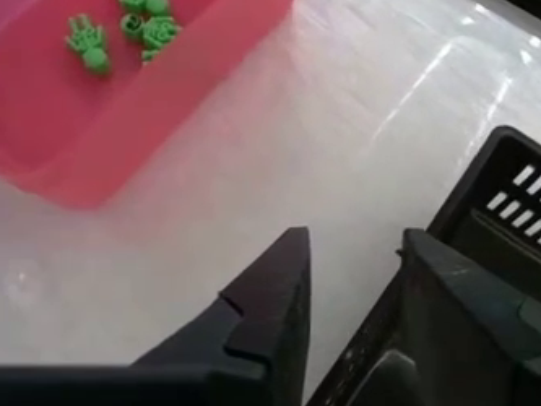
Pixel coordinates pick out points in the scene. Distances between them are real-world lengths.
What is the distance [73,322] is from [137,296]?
1.08 inches

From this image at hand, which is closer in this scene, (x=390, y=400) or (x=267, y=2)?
(x=390, y=400)

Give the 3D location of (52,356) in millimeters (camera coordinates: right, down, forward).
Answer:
(-89, 63, 231)

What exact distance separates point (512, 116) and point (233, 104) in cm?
14.7

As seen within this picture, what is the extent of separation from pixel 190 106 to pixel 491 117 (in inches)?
6.09

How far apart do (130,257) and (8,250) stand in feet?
0.175

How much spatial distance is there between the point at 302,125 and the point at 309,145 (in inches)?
0.44

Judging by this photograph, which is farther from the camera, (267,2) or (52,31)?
(52,31)

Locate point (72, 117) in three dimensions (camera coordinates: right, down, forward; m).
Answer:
(-0.096, -0.042, 0.265)

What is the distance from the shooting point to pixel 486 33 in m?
0.284

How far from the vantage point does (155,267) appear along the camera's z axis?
0.796 ft

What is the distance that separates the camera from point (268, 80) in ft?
0.900

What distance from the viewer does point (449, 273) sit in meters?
0.083

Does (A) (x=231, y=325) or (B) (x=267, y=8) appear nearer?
(A) (x=231, y=325)

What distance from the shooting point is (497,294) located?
0.244ft

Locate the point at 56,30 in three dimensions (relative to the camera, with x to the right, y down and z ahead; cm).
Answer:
(-11.2, -9.1, 28.1)

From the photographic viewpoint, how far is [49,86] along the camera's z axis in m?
0.271

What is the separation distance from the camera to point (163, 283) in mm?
240

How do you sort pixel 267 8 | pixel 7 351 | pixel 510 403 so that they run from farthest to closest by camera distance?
1. pixel 267 8
2. pixel 7 351
3. pixel 510 403

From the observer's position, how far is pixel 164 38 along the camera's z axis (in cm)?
26.6

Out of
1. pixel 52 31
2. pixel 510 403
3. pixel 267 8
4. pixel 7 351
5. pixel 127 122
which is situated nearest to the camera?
pixel 510 403

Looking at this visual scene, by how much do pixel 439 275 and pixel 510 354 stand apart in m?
0.023

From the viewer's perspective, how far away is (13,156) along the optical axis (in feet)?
0.850
